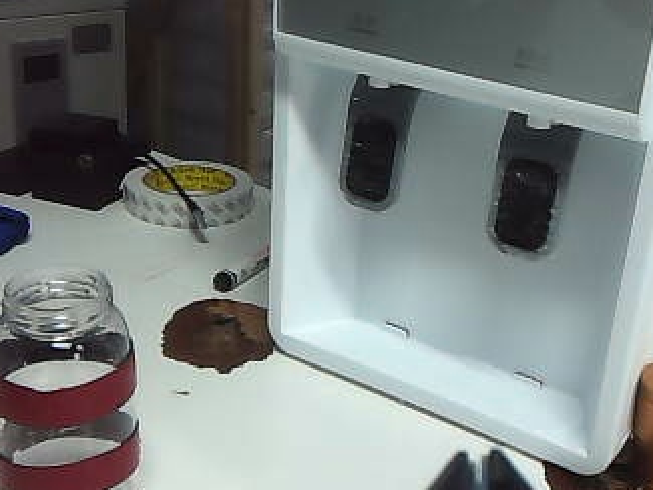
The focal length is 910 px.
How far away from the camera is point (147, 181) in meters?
0.876

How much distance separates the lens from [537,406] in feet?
1.823

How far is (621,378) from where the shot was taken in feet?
1.595

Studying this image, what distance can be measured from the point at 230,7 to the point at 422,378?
199.0 centimetres

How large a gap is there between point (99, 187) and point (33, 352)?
18.86 inches

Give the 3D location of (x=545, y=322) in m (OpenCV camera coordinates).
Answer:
(0.135, 0.048, 0.555)

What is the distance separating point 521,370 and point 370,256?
0.128m

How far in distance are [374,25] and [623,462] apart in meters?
0.295

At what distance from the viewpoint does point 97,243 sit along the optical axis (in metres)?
0.805

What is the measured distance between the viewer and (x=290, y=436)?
554 mm

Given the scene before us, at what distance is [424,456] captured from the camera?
0.538 meters

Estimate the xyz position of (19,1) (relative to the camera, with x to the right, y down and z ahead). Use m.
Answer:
(-0.633, -0.510, 2.027)

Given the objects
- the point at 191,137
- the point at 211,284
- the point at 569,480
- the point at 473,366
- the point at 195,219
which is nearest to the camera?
the point at 569,480

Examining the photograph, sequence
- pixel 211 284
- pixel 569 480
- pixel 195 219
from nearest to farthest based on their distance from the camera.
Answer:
pixel 569 480
pixel 211 284
pixel 195 219

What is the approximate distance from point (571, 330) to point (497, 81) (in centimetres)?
17.3

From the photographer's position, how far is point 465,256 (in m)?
0.573

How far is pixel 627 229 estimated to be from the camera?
1.609 feet

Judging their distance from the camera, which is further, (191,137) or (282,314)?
(191,137)

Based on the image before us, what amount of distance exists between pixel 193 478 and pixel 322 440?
77mm

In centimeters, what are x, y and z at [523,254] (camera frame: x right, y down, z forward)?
(10.9, 0.5, 49.8)

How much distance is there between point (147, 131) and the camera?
2.688 metres

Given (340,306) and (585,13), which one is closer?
(585,13)

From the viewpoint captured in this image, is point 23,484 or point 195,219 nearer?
point 23,484
